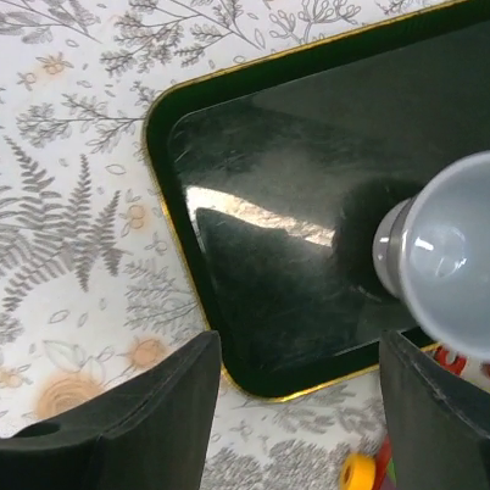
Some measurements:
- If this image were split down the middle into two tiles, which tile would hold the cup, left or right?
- Right
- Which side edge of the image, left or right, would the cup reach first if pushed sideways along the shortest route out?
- Right
